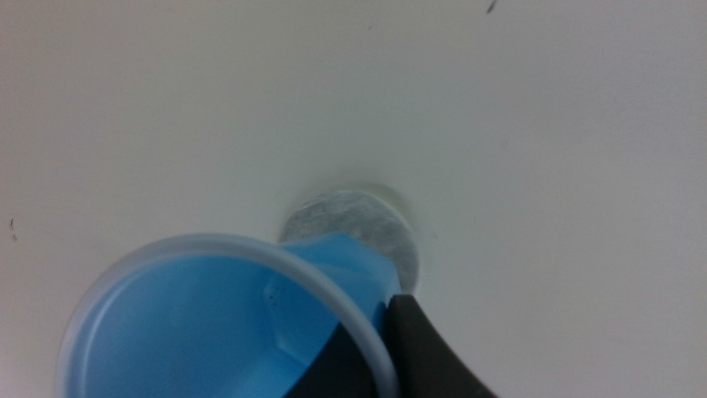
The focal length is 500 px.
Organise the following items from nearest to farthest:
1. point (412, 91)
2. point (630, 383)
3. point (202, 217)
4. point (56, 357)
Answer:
1. point (630, 383)
2. point (412, 91)
3. point (202, 217)
4. point (56, 357)

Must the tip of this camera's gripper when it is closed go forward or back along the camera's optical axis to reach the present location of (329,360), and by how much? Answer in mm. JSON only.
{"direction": "back", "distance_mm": 33}

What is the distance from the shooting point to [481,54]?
0.907ft

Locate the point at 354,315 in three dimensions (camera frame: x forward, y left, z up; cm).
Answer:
(10.4, -0.2, -2.4)

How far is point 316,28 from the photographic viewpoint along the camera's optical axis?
310mm

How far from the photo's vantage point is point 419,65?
287mm

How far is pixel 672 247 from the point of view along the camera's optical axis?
241 millimetres

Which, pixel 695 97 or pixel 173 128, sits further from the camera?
pixel 173 128

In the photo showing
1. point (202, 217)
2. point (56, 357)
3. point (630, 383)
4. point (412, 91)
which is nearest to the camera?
point (630, 383)

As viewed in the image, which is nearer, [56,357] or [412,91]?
[412,91]

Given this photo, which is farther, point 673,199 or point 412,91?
point 412,91

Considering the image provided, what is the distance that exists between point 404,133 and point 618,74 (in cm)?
11.2

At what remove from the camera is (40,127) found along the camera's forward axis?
14.66 inches

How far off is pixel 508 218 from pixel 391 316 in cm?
17.6

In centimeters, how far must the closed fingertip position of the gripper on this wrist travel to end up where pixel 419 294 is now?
15.8

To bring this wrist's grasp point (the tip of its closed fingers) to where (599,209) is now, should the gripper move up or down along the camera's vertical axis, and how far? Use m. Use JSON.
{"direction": "up", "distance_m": 0.028}

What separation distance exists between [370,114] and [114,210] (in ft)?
0.624

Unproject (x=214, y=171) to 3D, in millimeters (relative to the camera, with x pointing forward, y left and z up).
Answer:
(323, 85, 19)

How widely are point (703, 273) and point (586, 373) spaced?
72 millimetres

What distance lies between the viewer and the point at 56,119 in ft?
1.207

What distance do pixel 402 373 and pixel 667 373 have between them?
0.687 feet

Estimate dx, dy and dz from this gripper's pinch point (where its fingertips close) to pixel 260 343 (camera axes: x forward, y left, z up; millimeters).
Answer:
(53, 37, -17)

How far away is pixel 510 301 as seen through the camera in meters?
0.260

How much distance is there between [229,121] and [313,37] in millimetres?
75

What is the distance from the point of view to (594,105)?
0.256 m

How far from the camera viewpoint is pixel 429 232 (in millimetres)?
275

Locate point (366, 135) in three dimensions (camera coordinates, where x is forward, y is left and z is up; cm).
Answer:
(29.3, -1.2, 3.9)
